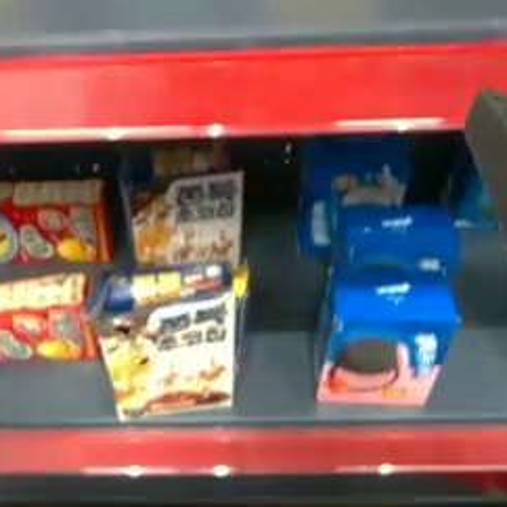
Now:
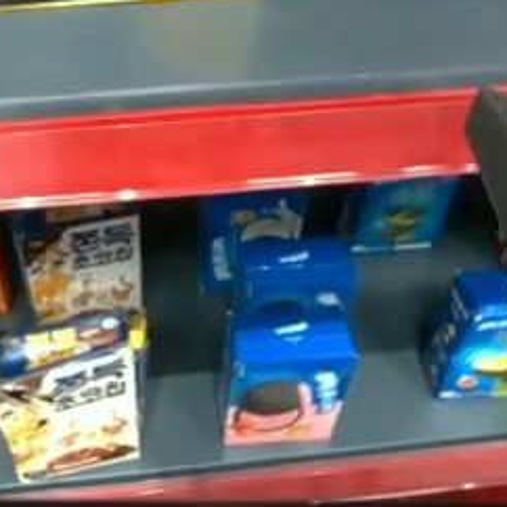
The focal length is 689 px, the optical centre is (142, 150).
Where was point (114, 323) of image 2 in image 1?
[217, 271]
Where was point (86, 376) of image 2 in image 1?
[189, 318]
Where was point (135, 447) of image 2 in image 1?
[229, 395]
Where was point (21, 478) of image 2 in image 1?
[121, 415]
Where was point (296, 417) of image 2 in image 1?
[392, 379]
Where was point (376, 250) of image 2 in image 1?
[480, 225]
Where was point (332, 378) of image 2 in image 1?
[431, 341]
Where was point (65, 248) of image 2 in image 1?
[171, 200]
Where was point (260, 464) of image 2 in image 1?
[348, 423]
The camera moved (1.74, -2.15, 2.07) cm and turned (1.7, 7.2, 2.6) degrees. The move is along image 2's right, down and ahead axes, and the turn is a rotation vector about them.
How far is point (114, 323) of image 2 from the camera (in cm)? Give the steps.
Same point in image 1: (217, 271)
Lens distortion: small
Without the rotation = (217, 271) rotated by (-1.7, -7.2, -2.6) degrees = (136, 290)
Disparity in y = 290 − 323 = -33 px
Pixels from centre = 290 − 150 = 140 px
Depth = (focal length × move down − pixels from centre × move ahead) ÷ disparity = (689 × (-2.15) − 140 × 2.07) ÷ (-33) = (-1481.35 − 289.8) ÷ (-33) = -1771.15 ÷ (-33) = 53.7 cm
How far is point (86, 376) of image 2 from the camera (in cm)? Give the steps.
Same point in image 1: (189, 318)
Lens distortion: small
Without the rotation = (189, 318) rotated by (-1.7, -7.2, -2.6) degrees = (110, 339)
Disparity in y = 339 − 376 = -37 px
Pixels from centre = 339 − 150 = 189 px
Depth = (focal length × move down − pixels from centre × move ahead) ÷ disparity = (689 × (-2.15) − 189 × 2.07) ÷ (-37) = (-1481.35 − 391.23) ÷ (-37) = -1872.58 ÷ (-37) = 50.6 cm
